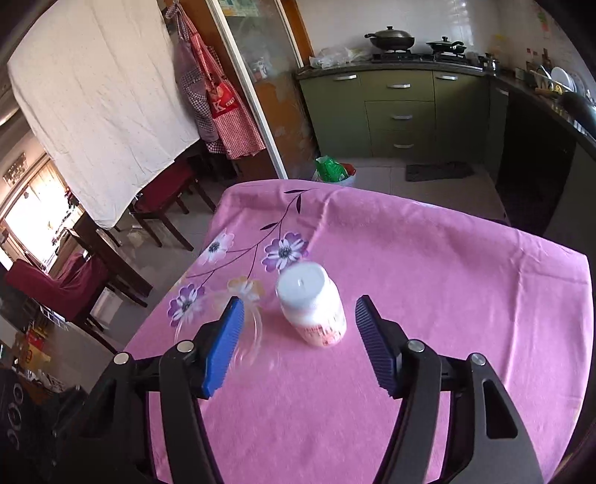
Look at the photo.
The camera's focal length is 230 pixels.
distance camera the white bottle
No need to be exact.
Answer: 0.15 m
To grasp the white bottle, what opening width is needed? No need to be exact.
Answer: 0.04 m
